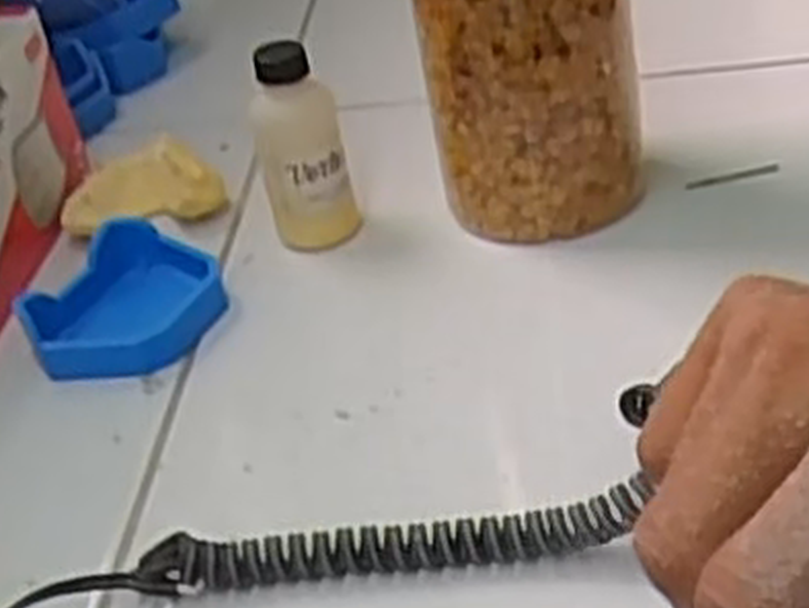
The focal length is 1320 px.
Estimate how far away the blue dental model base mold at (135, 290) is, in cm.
52.6
